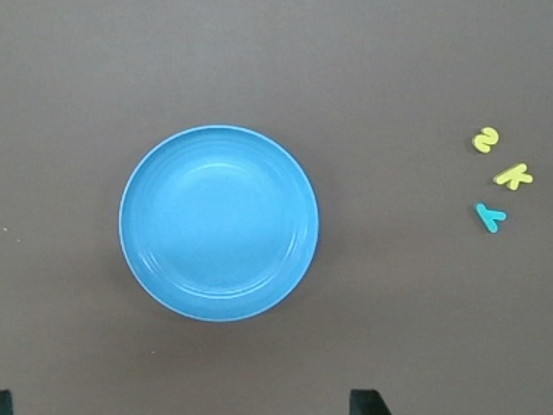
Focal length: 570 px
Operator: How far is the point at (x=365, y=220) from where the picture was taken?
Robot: About 60.1cm
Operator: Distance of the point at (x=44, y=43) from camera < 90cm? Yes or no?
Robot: Yes
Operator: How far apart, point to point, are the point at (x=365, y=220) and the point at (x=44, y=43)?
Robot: About 37.1cm
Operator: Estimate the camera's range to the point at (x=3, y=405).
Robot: About 14.0cm
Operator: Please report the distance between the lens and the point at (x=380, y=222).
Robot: About 60.2cm
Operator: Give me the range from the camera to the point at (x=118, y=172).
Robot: About 57.0cm
